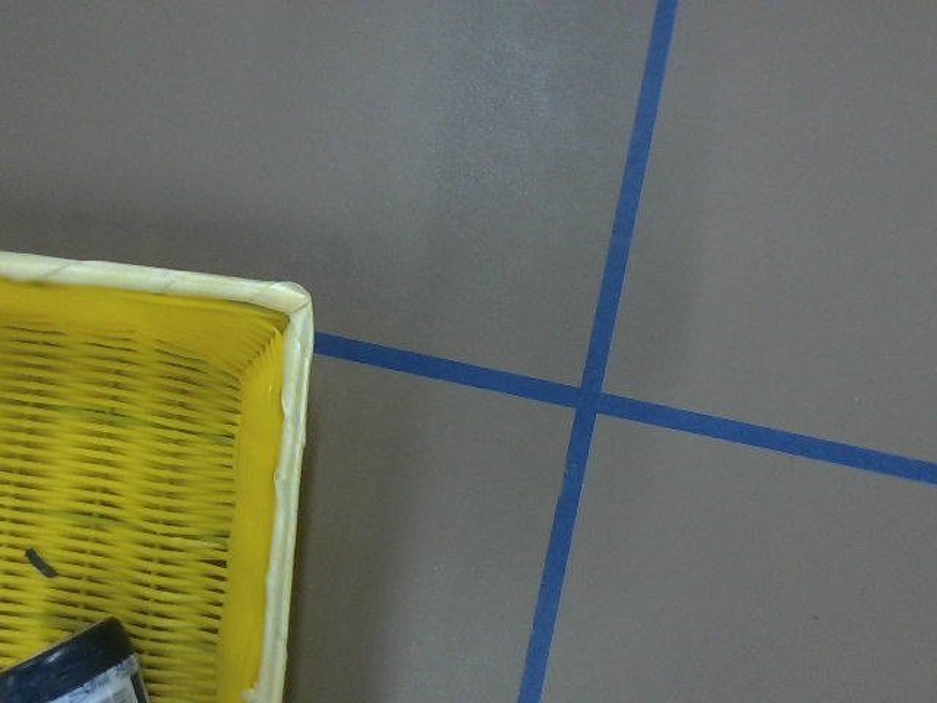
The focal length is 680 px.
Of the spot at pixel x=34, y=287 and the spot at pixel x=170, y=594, the spot at pixel x=170, y=594 is lower.
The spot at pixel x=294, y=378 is 7 centimetres above the work surface.
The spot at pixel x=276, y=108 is 0 centimetres above the work surface.
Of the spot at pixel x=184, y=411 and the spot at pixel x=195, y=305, the spot at pixel x=184, y=411 is lower.
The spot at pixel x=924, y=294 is 0 centimetres above the work surface.
